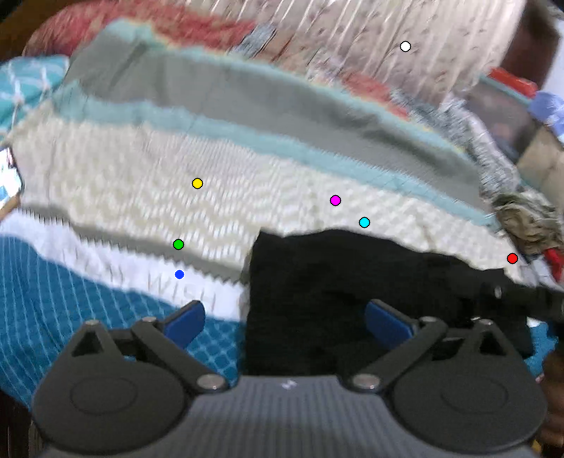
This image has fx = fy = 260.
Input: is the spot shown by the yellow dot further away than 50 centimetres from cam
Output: no
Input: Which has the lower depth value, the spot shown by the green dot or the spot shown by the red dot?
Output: spot shown by the green dot
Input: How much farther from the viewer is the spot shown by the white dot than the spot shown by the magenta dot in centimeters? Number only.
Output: 61.3
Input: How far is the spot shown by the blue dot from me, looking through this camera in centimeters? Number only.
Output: 22.2
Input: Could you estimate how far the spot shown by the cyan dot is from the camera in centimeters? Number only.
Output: 39.8
